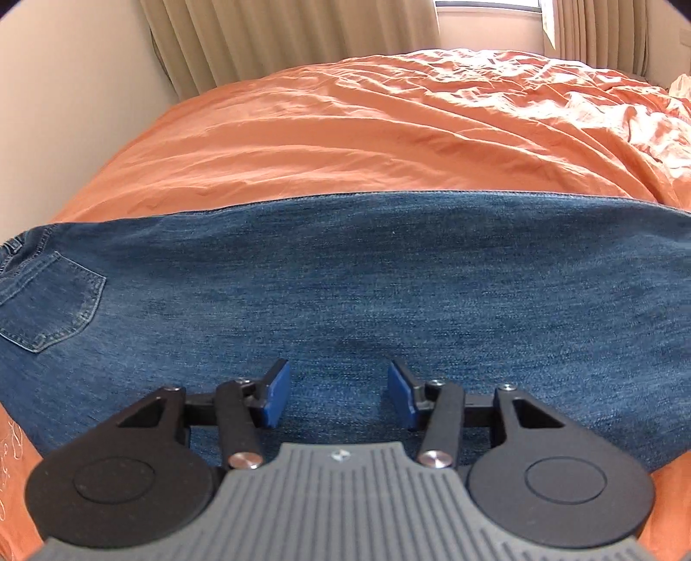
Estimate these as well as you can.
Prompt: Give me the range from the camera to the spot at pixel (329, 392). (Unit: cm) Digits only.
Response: 14.9

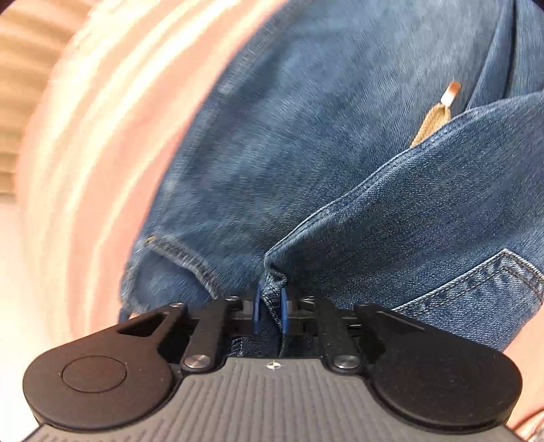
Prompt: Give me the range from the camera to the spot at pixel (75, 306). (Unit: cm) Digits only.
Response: 22.1

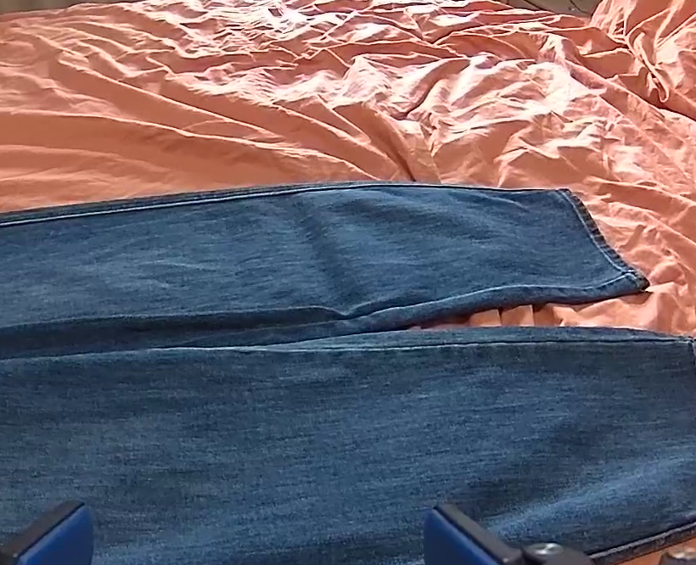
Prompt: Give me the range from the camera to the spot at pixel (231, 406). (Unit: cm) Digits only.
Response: 39.8

